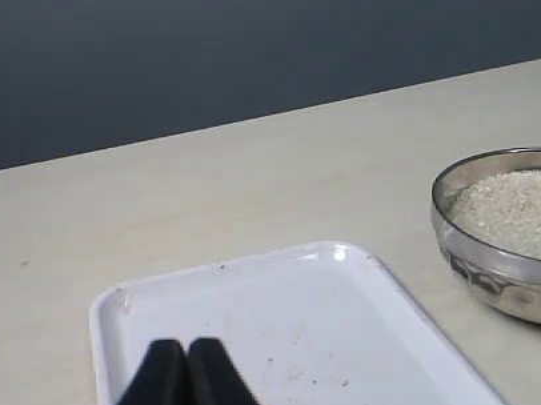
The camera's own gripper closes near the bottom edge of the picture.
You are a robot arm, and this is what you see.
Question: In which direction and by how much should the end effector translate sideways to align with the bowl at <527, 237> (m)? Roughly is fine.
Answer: right by 0.22

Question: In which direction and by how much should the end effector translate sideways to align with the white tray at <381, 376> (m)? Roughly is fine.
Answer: right by 0.11

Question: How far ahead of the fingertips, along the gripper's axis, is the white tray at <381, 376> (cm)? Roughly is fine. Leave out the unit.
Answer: 22

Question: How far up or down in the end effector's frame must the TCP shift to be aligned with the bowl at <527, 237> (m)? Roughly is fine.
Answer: down by 0.09

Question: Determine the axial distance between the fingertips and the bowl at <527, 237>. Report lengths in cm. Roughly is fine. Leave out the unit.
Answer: 29

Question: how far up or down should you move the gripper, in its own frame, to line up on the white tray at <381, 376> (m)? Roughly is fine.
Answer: down by 0.15

